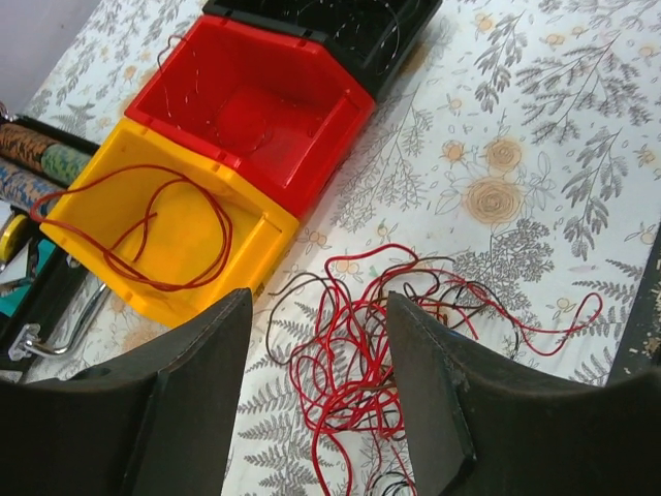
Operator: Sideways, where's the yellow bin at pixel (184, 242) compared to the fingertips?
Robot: The off-center distance of the yellow bin at pixel (184, 242) from the gripper centerline is 5.1 in left.
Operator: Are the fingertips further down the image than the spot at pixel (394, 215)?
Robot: Yes.
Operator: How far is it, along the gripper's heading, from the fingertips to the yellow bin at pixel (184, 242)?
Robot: Along the tool axis, the yellow bin at pixel (184, 242) sits beyond the tool tip by 6.7 in.
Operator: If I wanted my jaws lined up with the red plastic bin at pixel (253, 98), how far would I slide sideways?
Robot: The lateral shift required before the jaws line up with the red plastic bin at pixel (253, 98) is 2.8 in left.
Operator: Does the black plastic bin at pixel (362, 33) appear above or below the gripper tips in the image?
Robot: The black plastic bin at pixel (362, 33) appears above the gripper tips in the image.
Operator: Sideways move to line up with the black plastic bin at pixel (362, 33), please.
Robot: Lining my fingers up with the black plastic bin at pixel (362, 33) takes a sideways move of 1.5 in right.
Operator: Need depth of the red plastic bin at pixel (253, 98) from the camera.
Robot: The camera sees the red plastic bin at pixel (253, 98) at a depth of 16.5 in.
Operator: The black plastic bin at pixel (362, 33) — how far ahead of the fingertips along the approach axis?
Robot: Depth-wise, along the approach, the black plastic bin at pixel (362, 33) lies in front of the fingers by 13.3 in.
